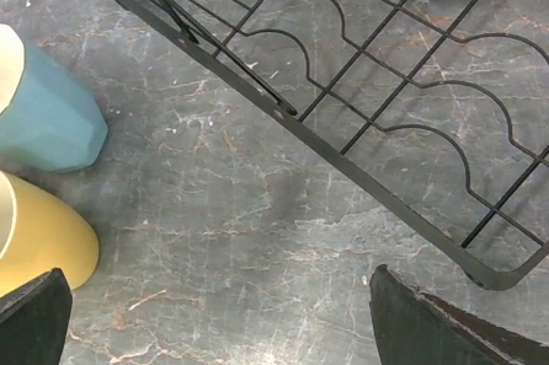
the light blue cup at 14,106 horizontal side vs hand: left
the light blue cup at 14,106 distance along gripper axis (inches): 7
